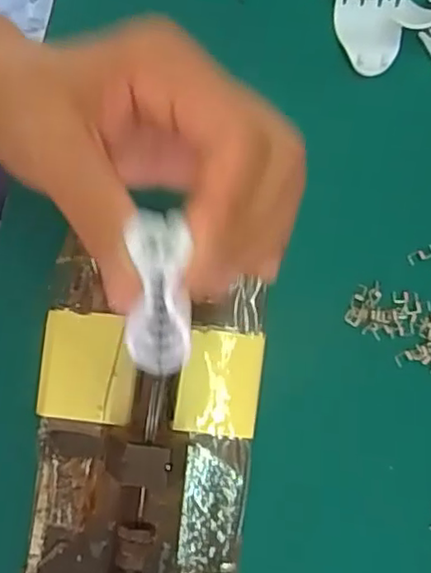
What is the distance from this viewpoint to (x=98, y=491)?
0.312 m

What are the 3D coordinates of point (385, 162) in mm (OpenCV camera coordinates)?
(94, -69, 344)

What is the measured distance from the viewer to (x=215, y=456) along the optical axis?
317mm

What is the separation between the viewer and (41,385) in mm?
311

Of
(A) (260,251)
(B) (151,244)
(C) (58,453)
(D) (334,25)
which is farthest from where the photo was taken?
(D) (334,25)

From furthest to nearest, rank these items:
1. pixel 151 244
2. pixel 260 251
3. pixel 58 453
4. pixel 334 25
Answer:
pixel 334 25 > pixel 58 453 > pixel 260 251 > pixel 151 244

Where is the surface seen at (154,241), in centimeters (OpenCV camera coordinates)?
(-1.8, -1.3, 18.0)

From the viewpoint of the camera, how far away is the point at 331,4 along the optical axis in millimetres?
344

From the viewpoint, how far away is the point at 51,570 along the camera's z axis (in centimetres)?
30.7

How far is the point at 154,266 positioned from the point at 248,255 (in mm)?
36

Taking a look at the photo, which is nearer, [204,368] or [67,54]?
[67,54]

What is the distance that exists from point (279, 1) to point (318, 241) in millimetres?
144

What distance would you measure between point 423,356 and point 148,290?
0.670ft

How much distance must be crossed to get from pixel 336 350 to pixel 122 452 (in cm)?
12.7

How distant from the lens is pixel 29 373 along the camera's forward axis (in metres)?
0.426

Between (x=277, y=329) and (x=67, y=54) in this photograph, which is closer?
(x=67, y=54)

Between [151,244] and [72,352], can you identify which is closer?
[151,244]

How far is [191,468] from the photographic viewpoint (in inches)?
12.45

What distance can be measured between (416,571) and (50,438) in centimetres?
19.3

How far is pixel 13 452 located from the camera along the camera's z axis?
414 millimetres

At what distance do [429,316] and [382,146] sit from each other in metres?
0.096

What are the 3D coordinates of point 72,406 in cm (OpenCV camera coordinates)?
(-7.0, 5.8, 31.2)

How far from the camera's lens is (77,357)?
313 millimetres
